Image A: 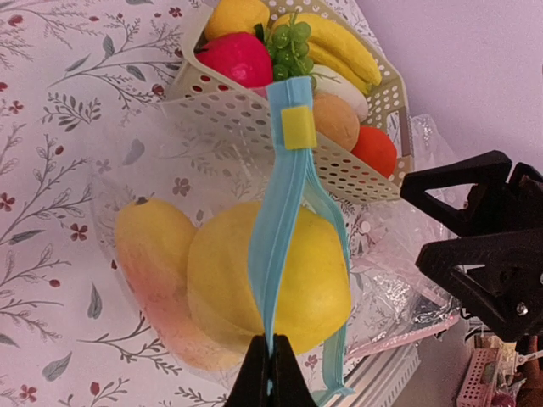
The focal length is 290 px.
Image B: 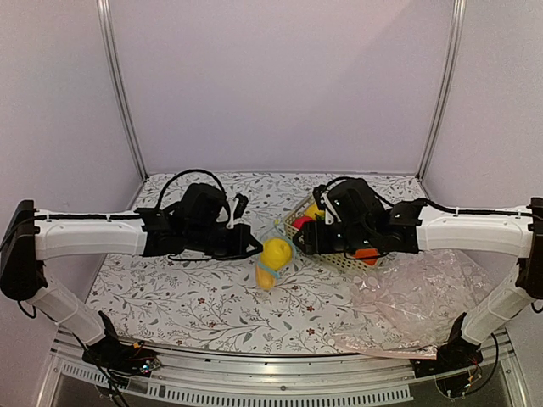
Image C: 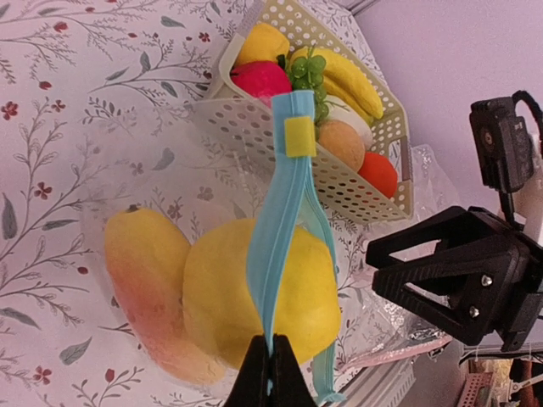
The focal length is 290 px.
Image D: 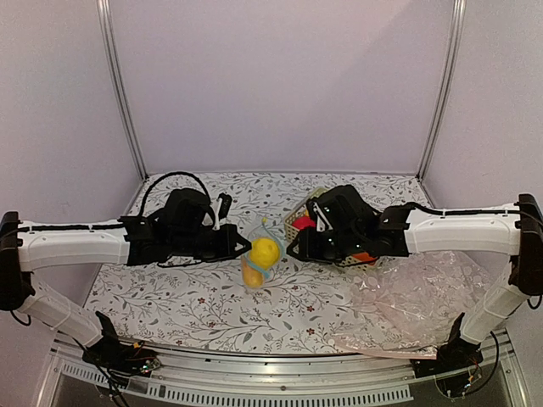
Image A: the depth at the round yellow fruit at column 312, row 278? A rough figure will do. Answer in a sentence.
The round yellow fruit at column 312, row 278 sits about 10 centimetres away.
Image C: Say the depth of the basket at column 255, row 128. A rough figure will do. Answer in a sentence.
The camera is 25 centimetres from the basket at column 255, row 128.
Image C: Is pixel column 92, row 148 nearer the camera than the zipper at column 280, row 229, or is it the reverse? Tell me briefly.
the zipper at column 280, row 229
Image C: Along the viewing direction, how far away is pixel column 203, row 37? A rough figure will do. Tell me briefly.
Close to 31 centimetres.
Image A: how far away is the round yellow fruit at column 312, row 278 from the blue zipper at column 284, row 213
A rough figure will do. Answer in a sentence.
I'd say 3 centimetres.
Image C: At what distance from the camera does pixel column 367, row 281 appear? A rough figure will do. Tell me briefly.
Close to 39 centimetres.
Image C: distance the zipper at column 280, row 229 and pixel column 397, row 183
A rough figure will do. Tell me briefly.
Roughly 31 centimetres in a straight line.
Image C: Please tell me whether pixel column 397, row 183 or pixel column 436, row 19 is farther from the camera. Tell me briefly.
Probably pixel column 436, row 19.
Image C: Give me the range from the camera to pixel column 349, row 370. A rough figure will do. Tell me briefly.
Somewhere near 32 centimetres.
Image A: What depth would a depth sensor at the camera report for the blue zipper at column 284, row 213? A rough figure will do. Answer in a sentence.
The depth is 9 centimetres.
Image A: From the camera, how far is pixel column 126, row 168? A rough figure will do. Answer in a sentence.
The depth is 21 centimetres.
